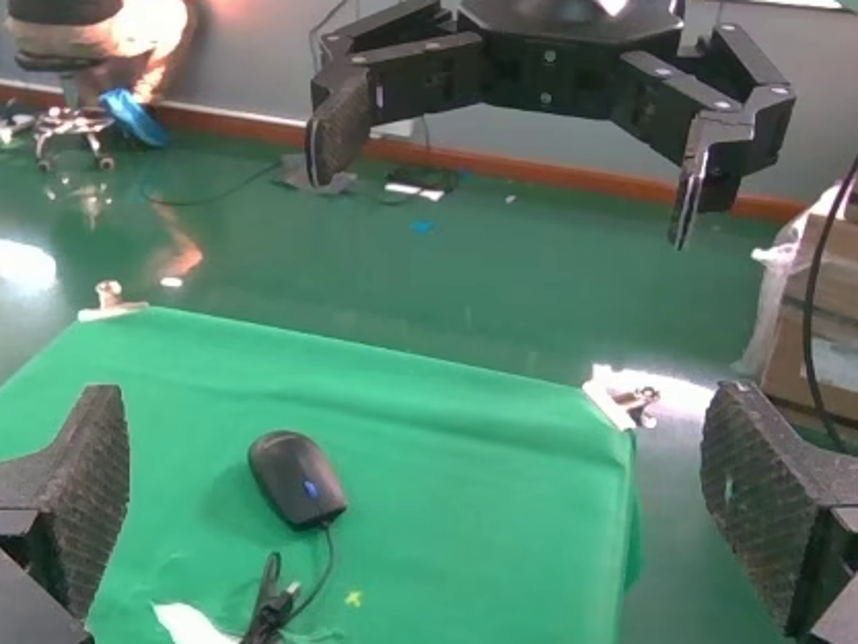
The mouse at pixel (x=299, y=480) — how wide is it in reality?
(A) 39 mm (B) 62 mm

(B) 62 mm

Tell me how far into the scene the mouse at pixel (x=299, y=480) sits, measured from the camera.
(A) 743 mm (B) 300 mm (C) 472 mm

(A) 743 mm

